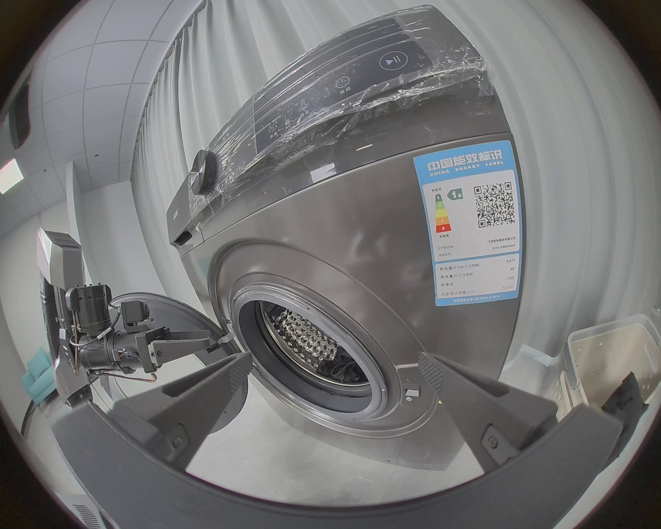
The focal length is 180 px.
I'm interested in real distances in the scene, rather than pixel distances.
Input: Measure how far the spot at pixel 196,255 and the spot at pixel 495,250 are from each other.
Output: 17.0 inches
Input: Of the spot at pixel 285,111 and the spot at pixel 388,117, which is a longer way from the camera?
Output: the spot at pixel 285,111
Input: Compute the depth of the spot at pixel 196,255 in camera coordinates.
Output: 12.0 inches
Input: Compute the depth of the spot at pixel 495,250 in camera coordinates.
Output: 3.7 inches
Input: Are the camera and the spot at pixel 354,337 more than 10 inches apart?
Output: nope
